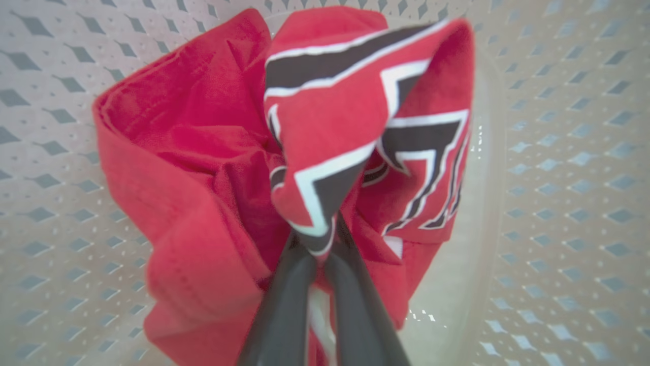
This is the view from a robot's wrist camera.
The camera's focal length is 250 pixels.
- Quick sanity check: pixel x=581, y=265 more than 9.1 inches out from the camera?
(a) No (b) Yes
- a
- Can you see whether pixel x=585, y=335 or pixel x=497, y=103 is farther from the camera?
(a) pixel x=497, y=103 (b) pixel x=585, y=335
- a
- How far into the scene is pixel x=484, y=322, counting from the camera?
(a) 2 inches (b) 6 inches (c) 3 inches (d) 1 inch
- b
